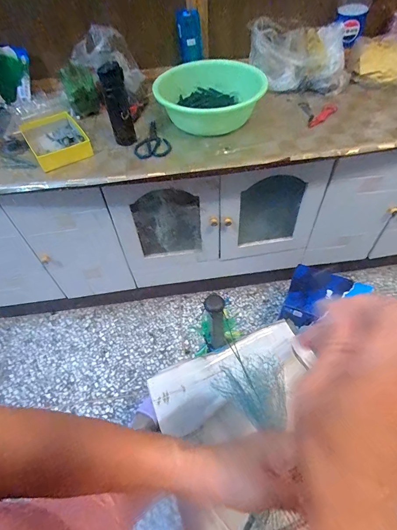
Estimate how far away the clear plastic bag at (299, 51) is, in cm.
107.1
